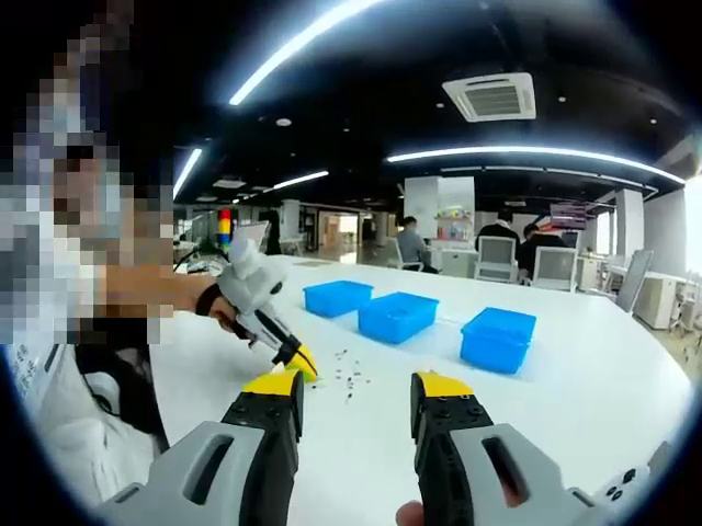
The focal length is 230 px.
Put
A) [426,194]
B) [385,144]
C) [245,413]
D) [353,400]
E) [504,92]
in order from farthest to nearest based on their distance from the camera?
1. [426,194]
2. [385,144]
3. [504,92]
4. [353,400]
5. [245,413]

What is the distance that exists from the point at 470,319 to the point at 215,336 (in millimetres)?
602

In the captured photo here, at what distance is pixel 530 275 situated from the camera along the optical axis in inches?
71.49

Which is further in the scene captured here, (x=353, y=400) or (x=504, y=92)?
(x=504, y=92)

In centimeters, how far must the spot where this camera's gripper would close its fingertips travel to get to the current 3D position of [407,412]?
17.0

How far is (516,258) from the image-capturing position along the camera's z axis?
86.72 inches

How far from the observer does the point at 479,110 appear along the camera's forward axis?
1.93 m

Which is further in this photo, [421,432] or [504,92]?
[504,92]

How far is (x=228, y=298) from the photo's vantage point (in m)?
0.26

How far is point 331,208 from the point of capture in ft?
15.51

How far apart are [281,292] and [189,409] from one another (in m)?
0.60

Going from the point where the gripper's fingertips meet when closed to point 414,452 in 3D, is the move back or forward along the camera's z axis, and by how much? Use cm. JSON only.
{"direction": "forward", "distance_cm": 4.3}

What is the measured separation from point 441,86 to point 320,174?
128.03 inches

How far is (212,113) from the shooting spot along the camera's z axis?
7.337ft

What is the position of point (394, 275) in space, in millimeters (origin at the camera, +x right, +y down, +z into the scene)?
(188, 53, 1145)

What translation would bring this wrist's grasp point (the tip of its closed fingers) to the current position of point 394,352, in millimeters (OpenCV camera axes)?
(56, 101, 262)

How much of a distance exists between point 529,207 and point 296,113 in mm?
5260

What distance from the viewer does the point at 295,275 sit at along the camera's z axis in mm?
1093

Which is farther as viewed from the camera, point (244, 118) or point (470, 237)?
point (470, 237)

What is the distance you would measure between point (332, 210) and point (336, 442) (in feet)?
15.57

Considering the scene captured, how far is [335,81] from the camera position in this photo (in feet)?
6.47

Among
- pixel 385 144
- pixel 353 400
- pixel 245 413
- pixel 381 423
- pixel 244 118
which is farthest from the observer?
pixel 385 144

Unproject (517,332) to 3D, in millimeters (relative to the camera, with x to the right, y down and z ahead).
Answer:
(348, 147, 399)

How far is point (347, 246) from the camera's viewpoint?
474.0 centimetres

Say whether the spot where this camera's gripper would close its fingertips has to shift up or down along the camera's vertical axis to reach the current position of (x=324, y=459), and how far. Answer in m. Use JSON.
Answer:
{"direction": "down", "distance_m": 0.132}

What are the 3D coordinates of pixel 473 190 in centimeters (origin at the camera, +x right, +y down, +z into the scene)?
(214.2, -137.8, 371.7)

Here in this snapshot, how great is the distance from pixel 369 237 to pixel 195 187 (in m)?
4.45
